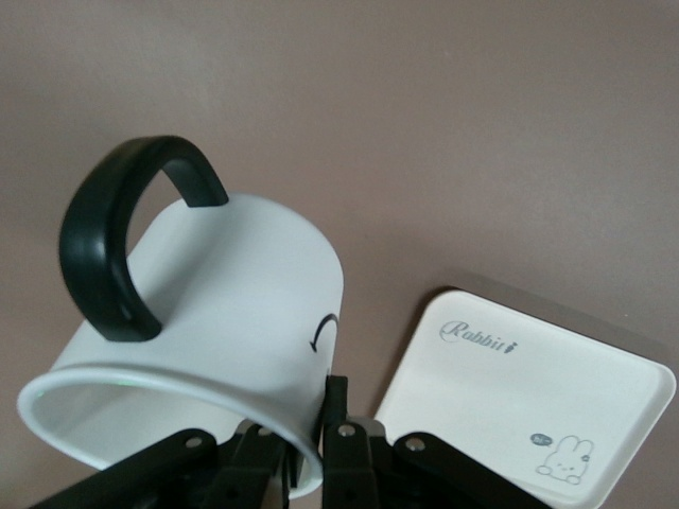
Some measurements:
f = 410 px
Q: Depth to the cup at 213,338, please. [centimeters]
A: Around 11.4 cm
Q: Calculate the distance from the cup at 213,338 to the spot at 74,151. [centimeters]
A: Around 39.4 cm
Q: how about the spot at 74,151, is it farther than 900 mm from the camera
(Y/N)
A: N
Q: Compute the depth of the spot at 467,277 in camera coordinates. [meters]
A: Around 0.439 m
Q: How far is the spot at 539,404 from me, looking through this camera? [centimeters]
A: Around 47.5 cm
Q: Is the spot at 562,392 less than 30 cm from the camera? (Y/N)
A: N
